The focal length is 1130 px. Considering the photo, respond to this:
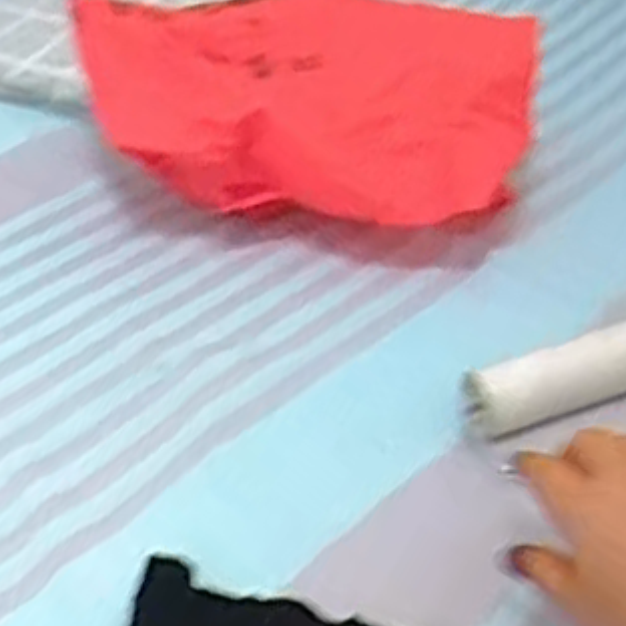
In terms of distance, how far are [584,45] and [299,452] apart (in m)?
0.774

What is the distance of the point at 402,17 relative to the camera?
85.5 cm

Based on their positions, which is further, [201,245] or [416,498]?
[201,245]

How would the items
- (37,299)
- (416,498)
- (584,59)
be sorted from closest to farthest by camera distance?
(416,498) → (37,299) → (584,59)

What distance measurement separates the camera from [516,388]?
27.54 inches

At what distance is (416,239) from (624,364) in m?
0.211

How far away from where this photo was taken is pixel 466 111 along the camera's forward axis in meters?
0.837

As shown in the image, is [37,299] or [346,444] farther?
[37,299]

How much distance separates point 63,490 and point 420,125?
1.229 feet

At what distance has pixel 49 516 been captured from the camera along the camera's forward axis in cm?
65.2

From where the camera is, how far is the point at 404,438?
69.7 cm

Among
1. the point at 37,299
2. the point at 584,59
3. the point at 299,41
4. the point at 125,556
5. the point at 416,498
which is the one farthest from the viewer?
the point at 584,59

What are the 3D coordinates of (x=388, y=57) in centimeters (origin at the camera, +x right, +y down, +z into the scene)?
(5.6, -19.0, 83.5)

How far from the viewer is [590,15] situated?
1.257 meters

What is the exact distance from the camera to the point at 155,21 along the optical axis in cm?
86.1

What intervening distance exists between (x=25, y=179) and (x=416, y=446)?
1.447 ft

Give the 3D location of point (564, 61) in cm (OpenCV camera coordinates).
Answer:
(29.0, -29.0, 130.1)

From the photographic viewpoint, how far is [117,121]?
81.4 centimetres

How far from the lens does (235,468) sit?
68.2 cm

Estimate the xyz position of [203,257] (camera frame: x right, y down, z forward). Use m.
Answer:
(-0.080, -0.040, 0.822)

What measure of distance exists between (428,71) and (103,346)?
31.4 centimetres

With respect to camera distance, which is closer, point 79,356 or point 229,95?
point 79,356

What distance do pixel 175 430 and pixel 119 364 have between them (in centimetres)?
7.3
